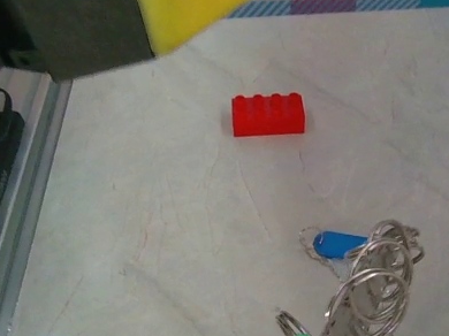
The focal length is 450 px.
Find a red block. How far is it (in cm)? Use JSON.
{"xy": [276, 115], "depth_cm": 39.5}
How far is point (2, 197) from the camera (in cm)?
35.3
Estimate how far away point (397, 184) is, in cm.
37.3
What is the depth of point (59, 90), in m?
0.441
